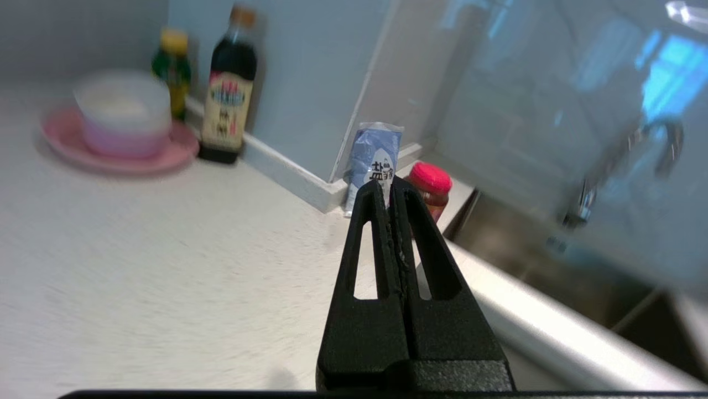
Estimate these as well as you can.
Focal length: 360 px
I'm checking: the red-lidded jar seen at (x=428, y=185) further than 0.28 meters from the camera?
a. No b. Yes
b
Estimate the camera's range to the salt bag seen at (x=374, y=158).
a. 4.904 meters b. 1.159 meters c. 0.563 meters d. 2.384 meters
c
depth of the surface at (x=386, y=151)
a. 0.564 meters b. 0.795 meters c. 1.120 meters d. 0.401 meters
a
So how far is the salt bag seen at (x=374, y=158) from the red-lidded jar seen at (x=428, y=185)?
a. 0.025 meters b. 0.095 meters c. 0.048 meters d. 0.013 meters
b
